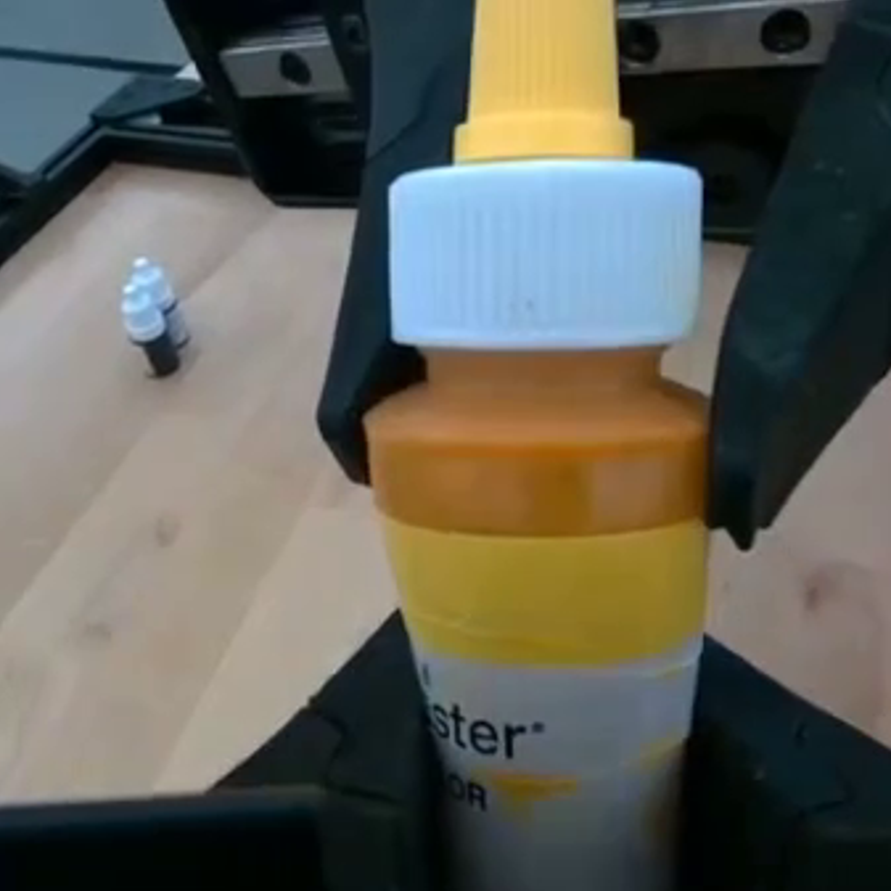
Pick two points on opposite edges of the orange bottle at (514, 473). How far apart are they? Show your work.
Actual size ≈ 2.7 cm
Edge pixels: (374, 473), (704, 473)
Apparent size = 704 - 374 = 330 px
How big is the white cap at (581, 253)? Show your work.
Actual size ≈ 2.5 cm
Edge pixels: (392, 253), (699, 253)
Apparent size = 699 - 392 = 307 px
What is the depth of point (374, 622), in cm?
32.7
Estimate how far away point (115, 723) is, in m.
0.31
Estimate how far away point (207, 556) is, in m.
0.35
